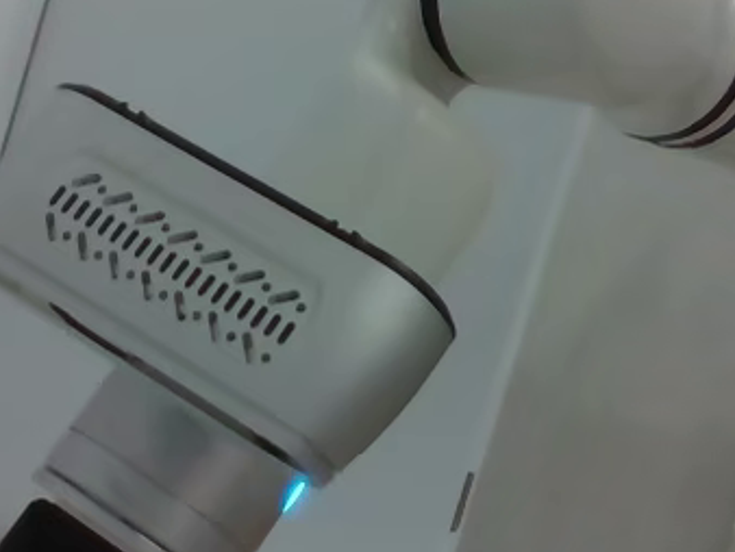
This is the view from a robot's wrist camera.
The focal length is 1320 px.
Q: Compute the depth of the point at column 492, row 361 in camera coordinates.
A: 938 millimetres
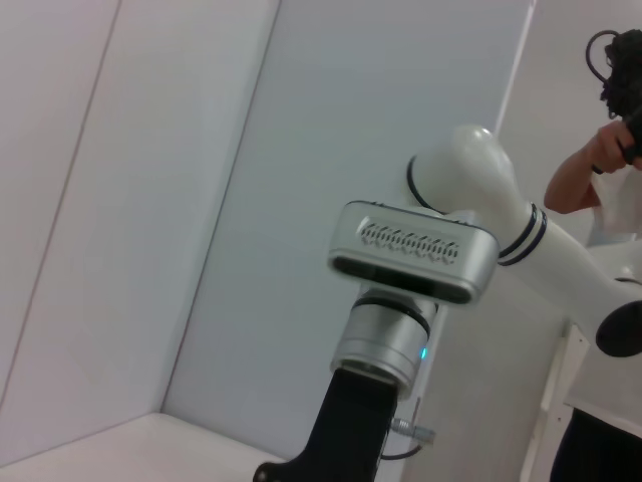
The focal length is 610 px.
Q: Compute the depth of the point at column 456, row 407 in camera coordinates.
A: 1984 millimetres
